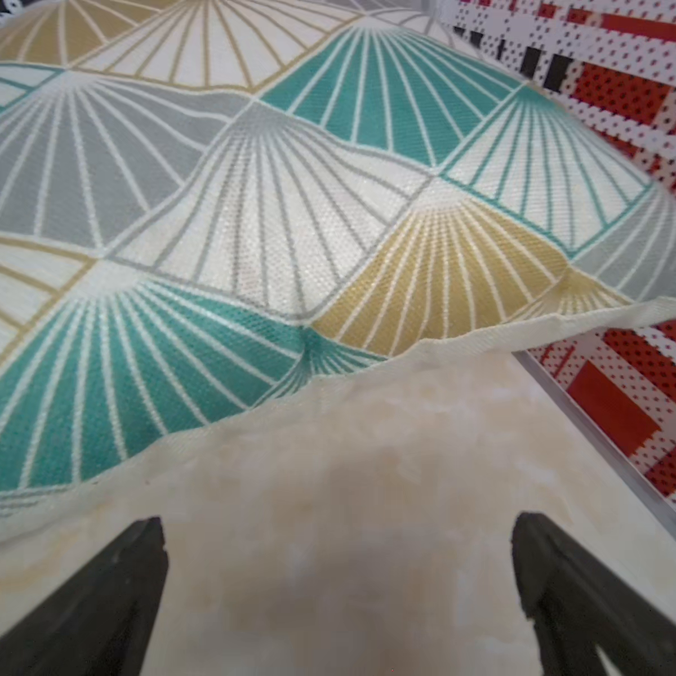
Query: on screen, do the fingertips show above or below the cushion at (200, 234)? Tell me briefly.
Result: The fingertips appear below the cushion at (200, 234) in the image.
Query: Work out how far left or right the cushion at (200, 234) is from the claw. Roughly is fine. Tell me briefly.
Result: That's 4 centimetres left.
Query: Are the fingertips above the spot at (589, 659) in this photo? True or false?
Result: True.
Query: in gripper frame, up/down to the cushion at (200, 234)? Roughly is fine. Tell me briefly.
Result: That's 6 centimetres up, gripper frame.
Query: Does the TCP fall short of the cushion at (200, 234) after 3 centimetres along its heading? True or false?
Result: true
